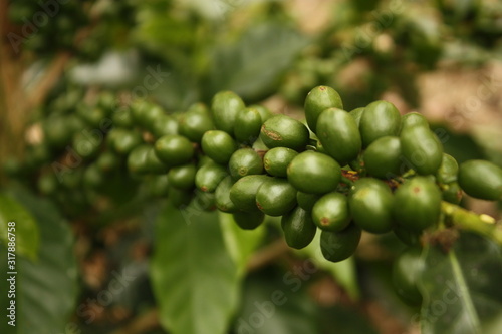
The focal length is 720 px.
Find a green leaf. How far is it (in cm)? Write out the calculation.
Location: (255, 60)
Opposite edges: (210, 92), (299, 33)
Size in pixels = sqrt((299 - 210)^2 + (92 - 33)^2) = 107 px
Actual size: about 5.5 cm
Distance = focal length * actual size / size in pixels = 720 * 5.5 / 107 = 37.0 cm
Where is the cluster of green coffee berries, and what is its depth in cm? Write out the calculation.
Location: (308, 168)
Opposite edges: (112, 143), (501, 192)
Size in pixels = sqrt((501 - 112)^2 + (192 - 143)^2) = 392 px
Actual size: about 11.0 cm
Distance = focal length * actual size / size in pixels = 720 * 11.0 / 392 = 20.2 cm
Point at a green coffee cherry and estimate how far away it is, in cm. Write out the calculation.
Location: (409, 275)
Opposite edges: (408, 302), (410, 248)
Size in pixels = sqrt((410 - 408)^2 + (302 - 248)^2) = 54 px
Actual size: about 1.5 cm
Distance = focal length * actual size / size in pixels = 720 * 1.5 / 54 = 20.0 cm
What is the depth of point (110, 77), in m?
0.388
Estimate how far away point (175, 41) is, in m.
0.408
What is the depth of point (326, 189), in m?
0.195
